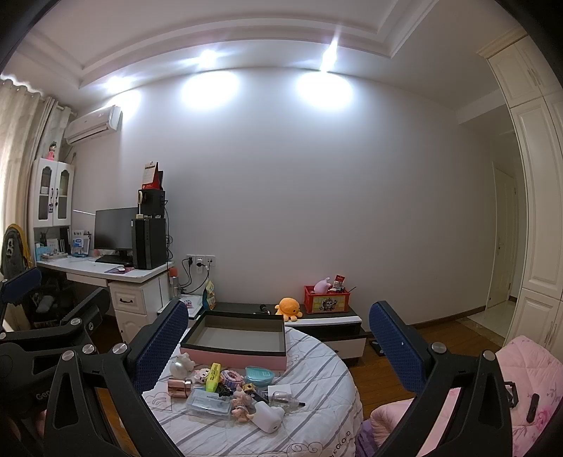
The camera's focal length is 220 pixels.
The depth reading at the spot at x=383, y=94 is 1.63 meters.
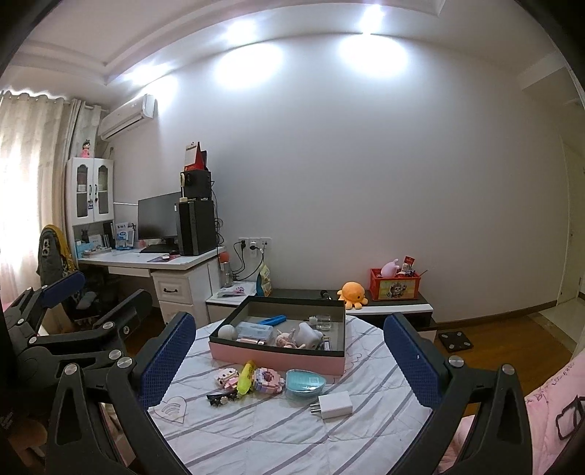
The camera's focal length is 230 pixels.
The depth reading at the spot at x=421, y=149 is 1.31 meters.
